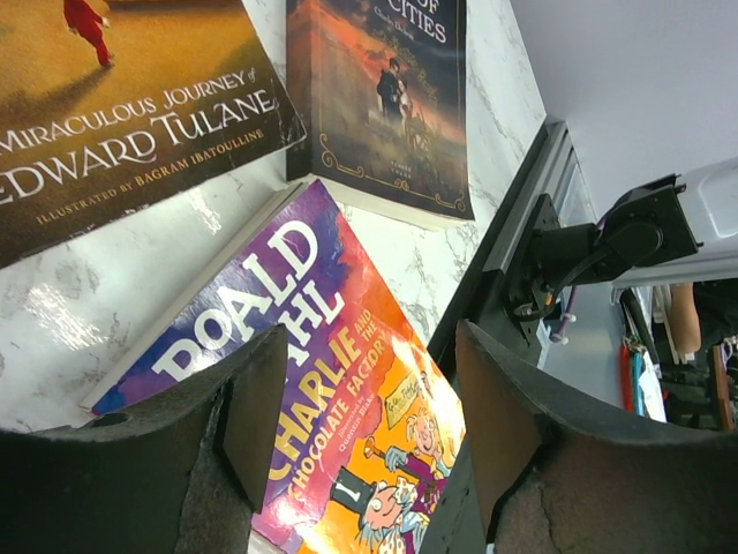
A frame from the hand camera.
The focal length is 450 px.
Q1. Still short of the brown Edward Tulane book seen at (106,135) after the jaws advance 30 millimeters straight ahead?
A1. yes

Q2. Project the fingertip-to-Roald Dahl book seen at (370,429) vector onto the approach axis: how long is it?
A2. 8 millimeters

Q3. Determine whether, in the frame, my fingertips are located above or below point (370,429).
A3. above

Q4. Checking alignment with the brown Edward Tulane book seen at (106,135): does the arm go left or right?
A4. left

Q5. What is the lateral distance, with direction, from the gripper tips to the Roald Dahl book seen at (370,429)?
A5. left by 1 millimeter

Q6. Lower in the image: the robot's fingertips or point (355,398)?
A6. point (355,398)

